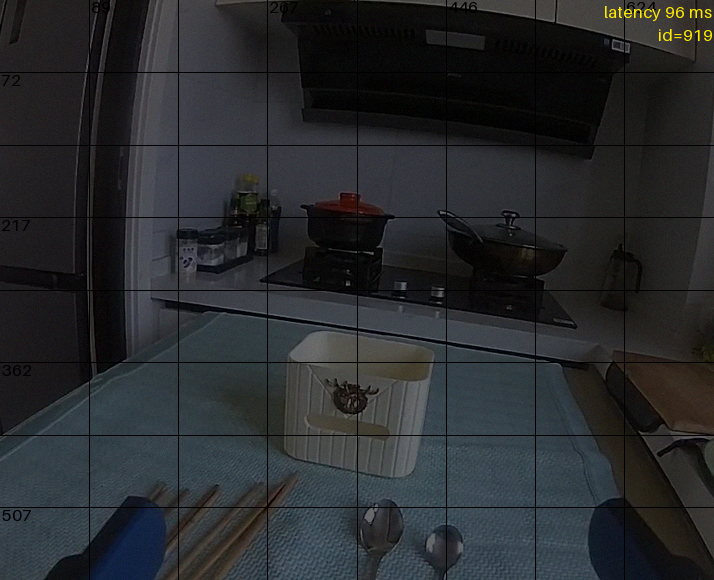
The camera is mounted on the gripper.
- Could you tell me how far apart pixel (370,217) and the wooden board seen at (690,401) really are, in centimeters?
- 87.7 centimeters or so.
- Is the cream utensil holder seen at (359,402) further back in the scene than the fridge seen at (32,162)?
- no
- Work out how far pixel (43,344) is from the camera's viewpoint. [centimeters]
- About 120.8 centimeters.
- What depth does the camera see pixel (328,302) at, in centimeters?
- Maybe 109.4 centimeters.
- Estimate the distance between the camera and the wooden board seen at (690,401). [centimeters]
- I'd say 66.4 centimeters.
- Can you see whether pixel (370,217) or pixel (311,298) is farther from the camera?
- My answer is pixel (370,217).
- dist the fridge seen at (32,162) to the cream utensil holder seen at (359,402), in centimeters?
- About 112.3 centimeters apart.
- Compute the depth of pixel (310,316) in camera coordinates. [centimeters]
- Roughly 110.6 centimeters from the viewpoint.
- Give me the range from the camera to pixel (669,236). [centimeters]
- It's roughly 116.3 centimeters from the lens.
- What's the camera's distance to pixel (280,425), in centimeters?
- Its depth is about 66.9 centimeters.
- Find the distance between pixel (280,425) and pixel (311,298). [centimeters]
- About 46.4 centimeters apart.
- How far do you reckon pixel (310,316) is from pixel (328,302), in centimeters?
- Estimated: 5.1 centimeters.
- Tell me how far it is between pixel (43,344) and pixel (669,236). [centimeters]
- About 168.5 centimeters apart.
